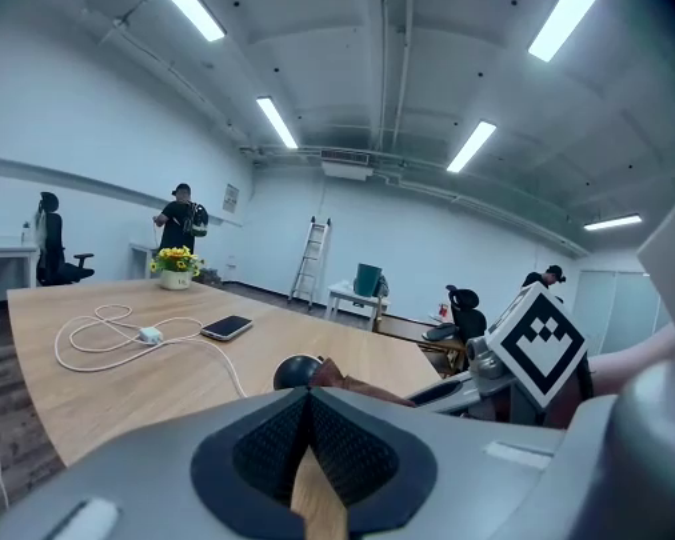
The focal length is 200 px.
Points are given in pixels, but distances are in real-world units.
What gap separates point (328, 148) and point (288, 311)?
336.3cm

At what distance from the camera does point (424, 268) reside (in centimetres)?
395.5

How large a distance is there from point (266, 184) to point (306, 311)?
3113 millimetres

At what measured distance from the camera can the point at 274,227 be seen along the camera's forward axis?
14.195 feet

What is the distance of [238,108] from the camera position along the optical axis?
2.68 metres

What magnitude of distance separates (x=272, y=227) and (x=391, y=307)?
305.6 cm

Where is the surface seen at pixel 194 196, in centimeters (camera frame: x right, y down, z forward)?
(-234.3, -129.6, 280.3)

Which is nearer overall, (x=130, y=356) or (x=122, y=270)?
(x=130, y=356)

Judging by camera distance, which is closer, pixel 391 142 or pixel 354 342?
pixel 354 342

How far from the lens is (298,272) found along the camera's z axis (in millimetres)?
4084

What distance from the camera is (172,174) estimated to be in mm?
2283

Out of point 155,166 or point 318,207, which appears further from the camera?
point 318,207

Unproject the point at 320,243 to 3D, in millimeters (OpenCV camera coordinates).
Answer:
(-340, -559, 4181)

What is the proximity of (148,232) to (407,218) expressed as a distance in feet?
14.77

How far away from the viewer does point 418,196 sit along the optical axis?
4056 millimetres

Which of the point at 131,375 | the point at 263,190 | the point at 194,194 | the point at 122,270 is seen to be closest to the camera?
the point at 131,375

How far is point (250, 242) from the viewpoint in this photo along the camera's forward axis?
171.62 inches

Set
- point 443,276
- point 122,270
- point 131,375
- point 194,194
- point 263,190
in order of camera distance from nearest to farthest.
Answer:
point 131,375 → point 122,270 → point 194,194 → point 443,276 → point 263,190

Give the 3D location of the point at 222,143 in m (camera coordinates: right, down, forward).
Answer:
(-2.065, -2.452, 3.124)

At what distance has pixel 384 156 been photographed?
11.367ft

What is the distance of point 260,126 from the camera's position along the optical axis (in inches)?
126.04

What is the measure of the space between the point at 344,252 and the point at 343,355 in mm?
3686

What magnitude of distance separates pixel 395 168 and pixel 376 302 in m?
2.84
